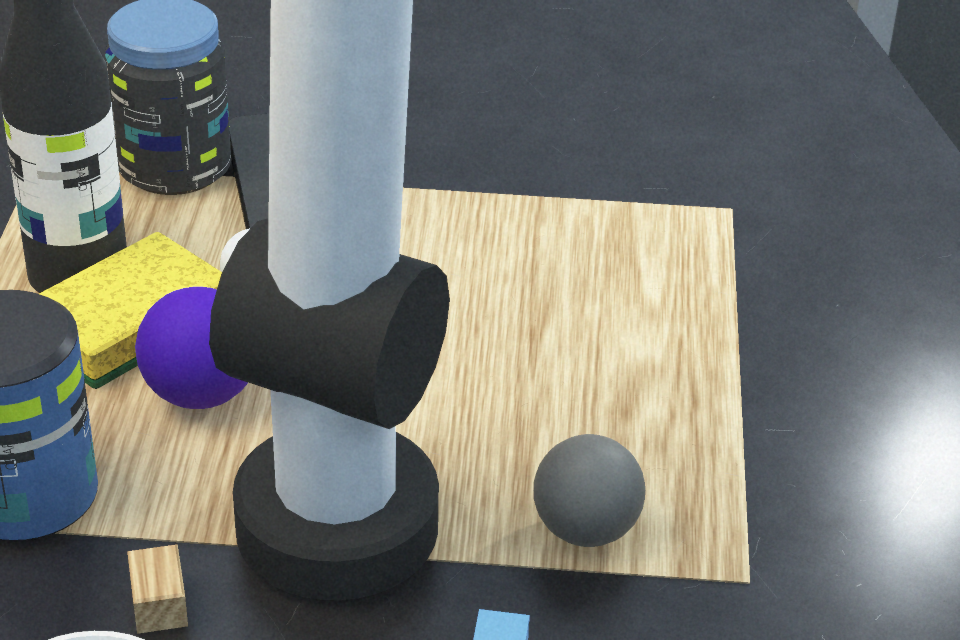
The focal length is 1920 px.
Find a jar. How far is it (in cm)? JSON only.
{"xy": [168, 95], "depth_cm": 116.6}
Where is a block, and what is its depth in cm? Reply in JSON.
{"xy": [157, 589], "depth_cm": 92.0}
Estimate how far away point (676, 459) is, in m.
1.035
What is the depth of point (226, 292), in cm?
87.5
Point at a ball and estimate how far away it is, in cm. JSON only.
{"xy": [589, 490], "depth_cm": 94.4}
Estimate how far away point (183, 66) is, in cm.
116.2
